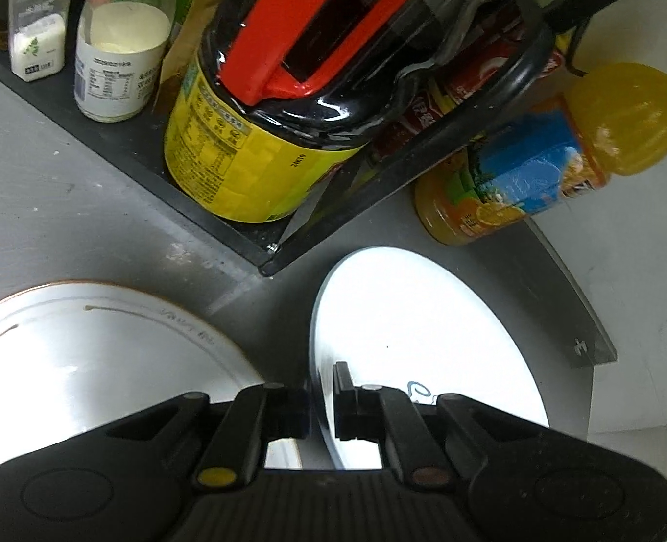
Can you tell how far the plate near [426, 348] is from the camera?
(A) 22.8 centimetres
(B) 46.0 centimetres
A
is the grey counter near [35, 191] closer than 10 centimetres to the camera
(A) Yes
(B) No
B
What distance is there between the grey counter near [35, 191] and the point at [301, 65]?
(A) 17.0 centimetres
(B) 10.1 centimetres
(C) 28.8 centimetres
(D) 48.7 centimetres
A
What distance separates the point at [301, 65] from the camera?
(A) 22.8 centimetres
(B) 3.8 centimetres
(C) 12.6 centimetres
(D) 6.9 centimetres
C
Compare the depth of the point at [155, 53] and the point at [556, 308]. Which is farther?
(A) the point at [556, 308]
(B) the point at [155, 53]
A
